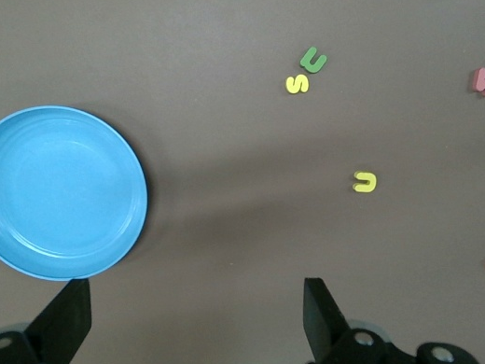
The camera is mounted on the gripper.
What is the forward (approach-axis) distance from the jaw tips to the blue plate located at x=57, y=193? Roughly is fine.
~25 cm.

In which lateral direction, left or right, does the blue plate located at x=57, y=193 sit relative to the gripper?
Left.

